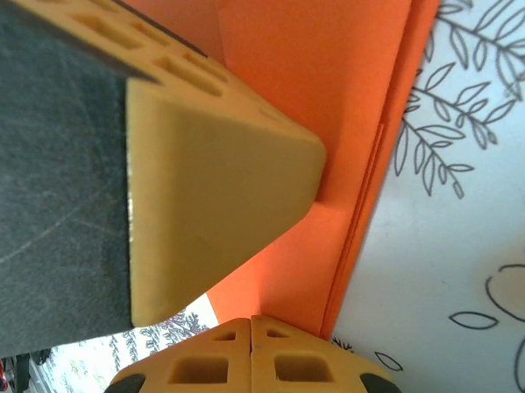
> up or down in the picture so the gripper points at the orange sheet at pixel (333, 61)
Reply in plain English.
The gripper should go up.
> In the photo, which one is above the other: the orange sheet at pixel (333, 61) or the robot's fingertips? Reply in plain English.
In the photo, the orange sheet at pixel (333, 61) is above the robot's fingertips.
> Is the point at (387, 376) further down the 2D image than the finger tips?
Yes.
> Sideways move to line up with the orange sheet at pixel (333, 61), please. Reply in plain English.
I'd say 1.5 centimetres right.
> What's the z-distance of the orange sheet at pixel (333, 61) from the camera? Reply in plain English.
About 6.4 centimetres.
